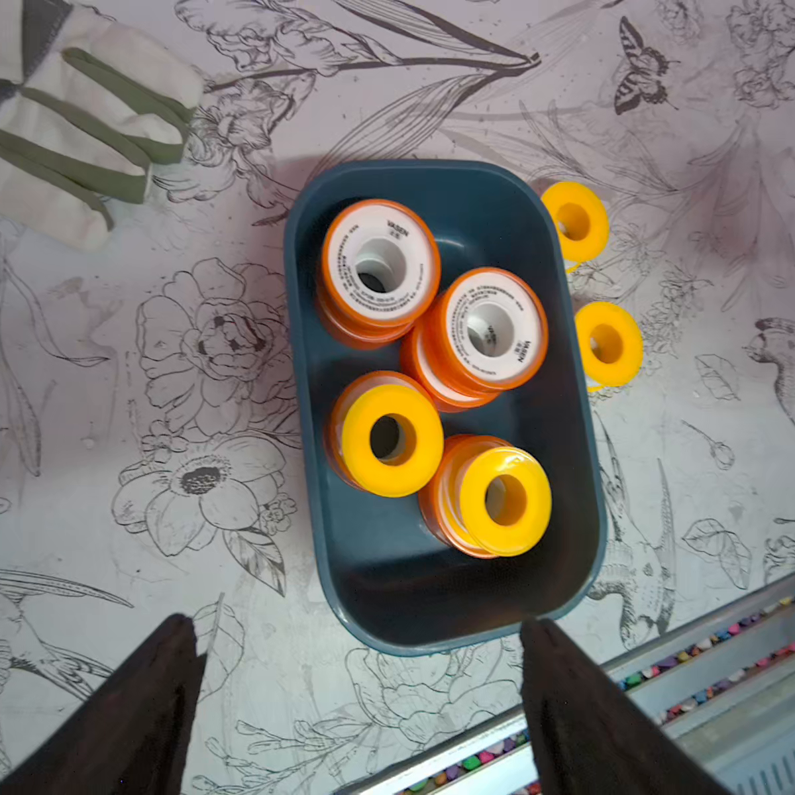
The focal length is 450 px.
**Question:** What's the horizontal offset of the small all-yellow tape spool located at <505, 489> from the tool tip in this view? [cm]
**Answer:** 8.4 cm to the right

**Question:** How much approach distance remains between the fingertips and the small all-yellow tape spool located at <505, 489>? [cm]
**Answer:** 15.2 cm

**Question:** Which way must you shift to be aligned with the orange white-faced spool located at <381, 258>: left or right?
**Answer:** right

**Question:** How long is a straight line from the fingertips to the yellow spool located at <611, 340>? [cm]
**Answer:** 30.5 cm

**Question:** After a 31 cm push forward along its pointing axis, is the end effector still shy of the orange white-faced spool located at <381, 258>? True or false?
**Answer:** false

